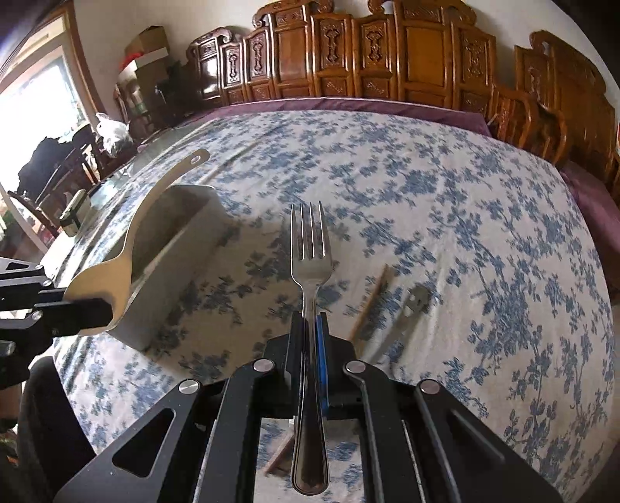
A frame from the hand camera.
> depth from camera for the spot at pixel column 115, row 278
Use m.
0.108 m
> Report the depth value at the spot at pixel column 414, row 270. Use m.
0.212 m
> how much further back is the spot at pixel column 141, row 194 compared to the spot at pixel column 262, row 274
Use m.
0.198 m
> Between the spot at pixel column 262, row 274 and the spot at pixel column 426, row 205, how far is it (m)?
0.211 m
> Estimate the distance between the camera and the spot at pixel column 293, row 199. Use m.
0.304 m
